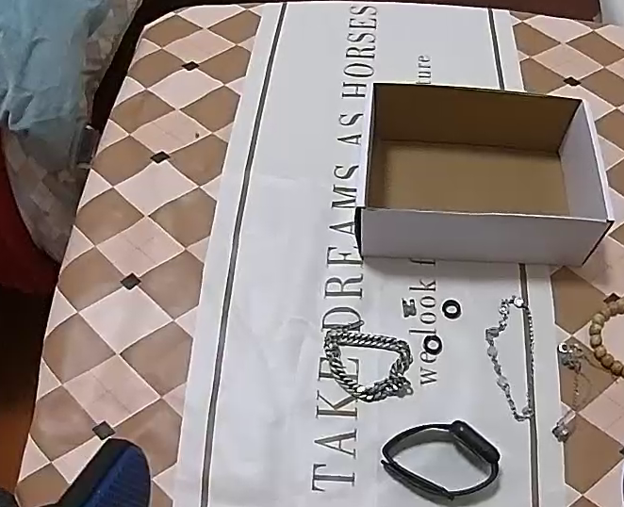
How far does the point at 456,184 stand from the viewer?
18.28 inches

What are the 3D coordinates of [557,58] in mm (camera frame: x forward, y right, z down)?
(534, 248, -204)

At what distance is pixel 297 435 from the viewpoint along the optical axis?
0.379 meters

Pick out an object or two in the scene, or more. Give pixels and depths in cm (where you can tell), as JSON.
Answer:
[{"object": "heavy silver chain", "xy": [370, 366]}, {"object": "black watch band", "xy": [443, 460]}, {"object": "small silver bracelet", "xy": [570, 389]}, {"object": "table", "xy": [154, 238], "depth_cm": 46.2}, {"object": "thin silver chain", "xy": [512, 356]}, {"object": "open white box", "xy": [479, 172], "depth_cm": 46.8}]

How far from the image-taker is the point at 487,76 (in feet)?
1.723

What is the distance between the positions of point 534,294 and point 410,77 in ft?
0.793

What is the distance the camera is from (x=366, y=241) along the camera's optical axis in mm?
420

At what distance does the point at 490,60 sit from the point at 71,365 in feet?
1.548

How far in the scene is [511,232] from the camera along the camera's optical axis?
38.8 cm

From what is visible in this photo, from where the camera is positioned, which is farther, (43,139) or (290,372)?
(43,139)

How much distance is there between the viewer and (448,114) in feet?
1.489

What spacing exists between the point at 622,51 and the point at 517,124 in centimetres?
21.7

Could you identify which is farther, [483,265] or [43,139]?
[43,139]

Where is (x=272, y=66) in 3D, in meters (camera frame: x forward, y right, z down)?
(0.547, -0.041, -0.183)

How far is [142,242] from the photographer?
46.2cm

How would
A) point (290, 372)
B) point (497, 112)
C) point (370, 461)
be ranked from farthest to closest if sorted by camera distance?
1. point (497, 112)
2. point (290, 372)
3. point (370, 461)

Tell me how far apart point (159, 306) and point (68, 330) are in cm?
7.9

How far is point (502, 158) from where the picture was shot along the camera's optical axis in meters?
0.472
